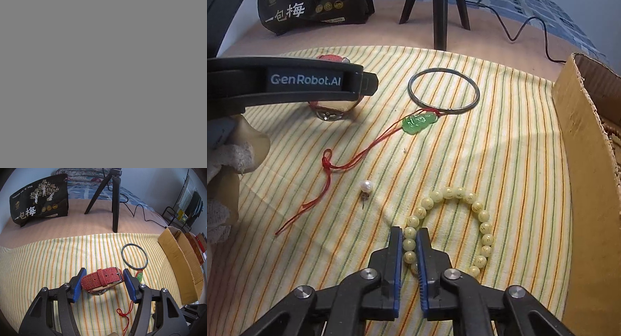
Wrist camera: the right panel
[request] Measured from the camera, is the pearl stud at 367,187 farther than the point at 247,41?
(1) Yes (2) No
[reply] (2) No
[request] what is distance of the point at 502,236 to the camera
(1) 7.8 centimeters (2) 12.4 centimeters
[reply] (2) 12.4 centimeters
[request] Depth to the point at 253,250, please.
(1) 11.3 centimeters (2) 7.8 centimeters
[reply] (1) 11.3 centimeters
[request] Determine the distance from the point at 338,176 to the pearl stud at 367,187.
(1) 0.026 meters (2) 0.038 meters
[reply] (1) 0.026 meters
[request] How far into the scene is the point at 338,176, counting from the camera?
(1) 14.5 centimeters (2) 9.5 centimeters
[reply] (1) 14.5 centimeters
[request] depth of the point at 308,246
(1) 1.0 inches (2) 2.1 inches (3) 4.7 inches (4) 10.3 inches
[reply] (3) 4.7 inches
